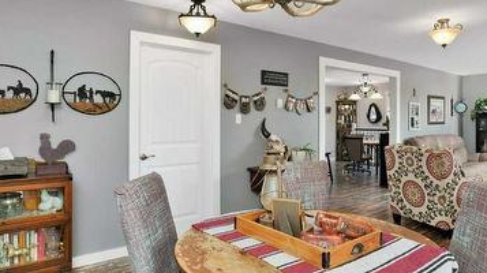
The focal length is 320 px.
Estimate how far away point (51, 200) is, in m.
2.48
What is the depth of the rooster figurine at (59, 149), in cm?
260.0
